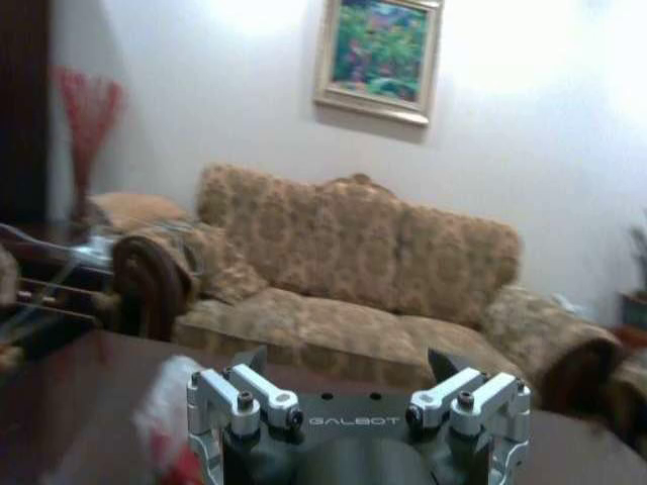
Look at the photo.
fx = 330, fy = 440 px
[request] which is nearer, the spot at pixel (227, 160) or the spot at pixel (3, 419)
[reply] the spot at pixel (3, 419)
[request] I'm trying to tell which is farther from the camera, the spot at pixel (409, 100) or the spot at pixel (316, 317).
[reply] the spot at pixel (409, 100)
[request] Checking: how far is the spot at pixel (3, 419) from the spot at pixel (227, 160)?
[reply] 1.74 metres
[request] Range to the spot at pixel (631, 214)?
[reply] 2.27 metres
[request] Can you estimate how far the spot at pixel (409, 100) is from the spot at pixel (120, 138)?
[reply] 1.98 metres
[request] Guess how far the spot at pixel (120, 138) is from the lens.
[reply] 2.23 metres
